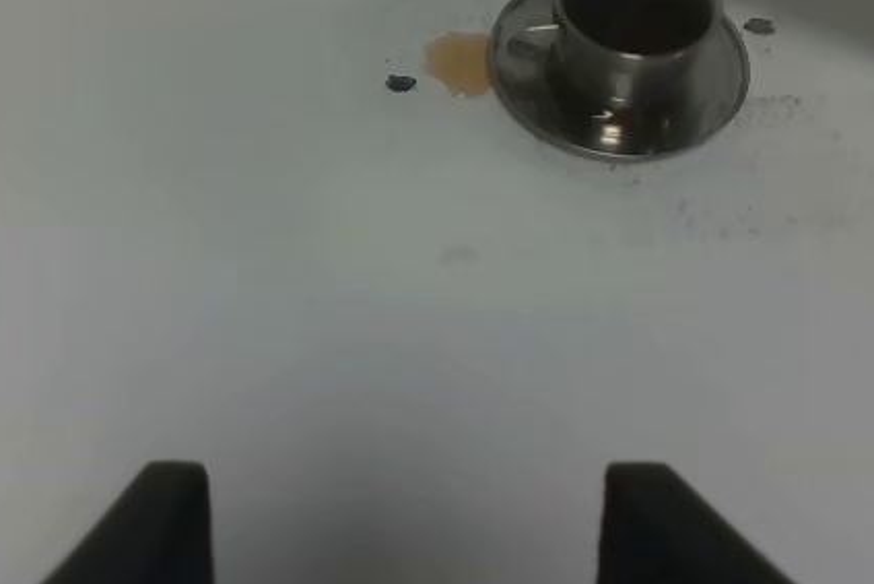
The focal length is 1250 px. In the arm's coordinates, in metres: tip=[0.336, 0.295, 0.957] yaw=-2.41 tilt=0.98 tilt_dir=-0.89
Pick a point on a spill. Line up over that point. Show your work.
Spill: pixel (456, 65)
Where the gripper would land: below the picture
Offset right in the picture ≈ 0.043 m
Offset up in the picture ≈ 0.250 m
Picture right, in the arm's axes = (cos(yaw), sin(yaw)) = (cos(-2.41), sin(-2.41)) = (-0.744, -0.668)
Picture up, in the arm's axes = (-sin(yaw), cos(yaw)) = (0.668, -0.744)
Move = offset right * picture right + offset up * picture up = 0.043 * (-0.744, -0.668) + 0.250 * (0.668, -0.744) = (0.135, -0.215) m
Goal = tip + move = (0.336, 0.295) + (0.135, -0.215) = (0.471, 0.080) m
Distance to move = sqrt(0.135^2 + (-0.215)^2) = 0.254 m
Lined up before the move (within 0.02 m)? 0.254 >= 0.02, so no
